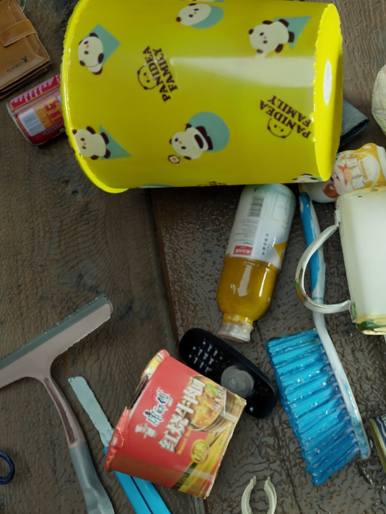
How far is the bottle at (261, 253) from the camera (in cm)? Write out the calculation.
Edges: (275, 183), (237, 342)
True span across the view ≈ 19.0 cm
Span in pixels = √((275 - 237)² + (342 - 183)²) = 163 px
Focal length ≈ 660 px
Distance from the camera = focal length × true span / span in pixels = 660 × 19.0 / 163 = 76.9 cm
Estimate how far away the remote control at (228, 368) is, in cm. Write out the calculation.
Edges: (183, 335), (274, 407)
True span across the view ≈ 13.2 cm
Span in pixels = √((274 - 183)² + (407 - 335)²) = 116 px
Distance from the camera = focal length × true span / span in pixels = 660 × 13.2 / 116 = 75.1 cm
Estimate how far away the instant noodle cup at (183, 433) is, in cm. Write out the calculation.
Edges: (165, 349), (116, 471)
True span across the view ≈ 13.9 cm
Span in pixels = √((165 - 116)² + (471 - 349)²) = 131 px
Distance from the camera = focal length × true span / span in pixels = 660 × 13.9 / 131 = 70.0 cm
